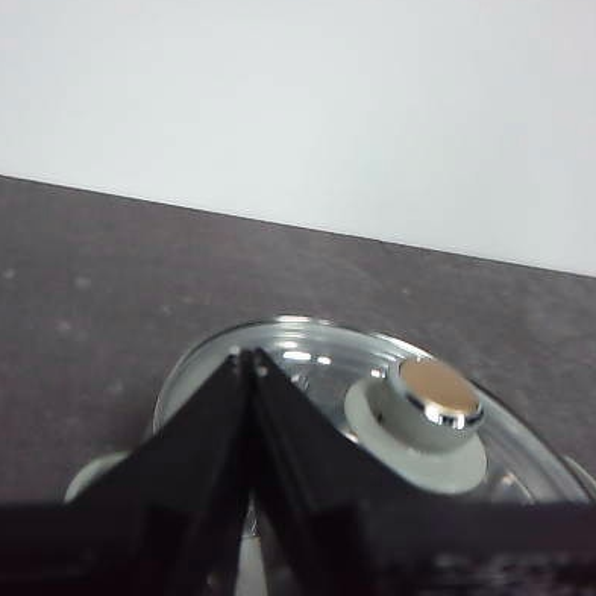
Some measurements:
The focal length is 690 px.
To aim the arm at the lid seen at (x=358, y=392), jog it 5.3 cm right and 11.7 cm down.
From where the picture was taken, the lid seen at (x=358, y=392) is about 33.2 cm away.
